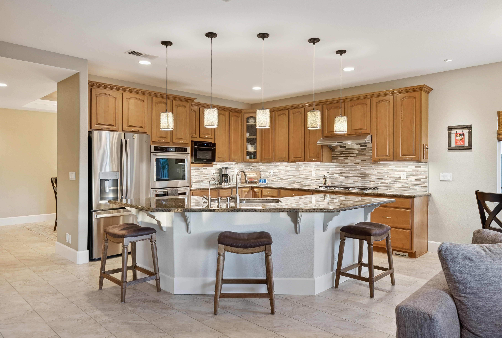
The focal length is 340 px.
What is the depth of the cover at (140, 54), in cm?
426.9
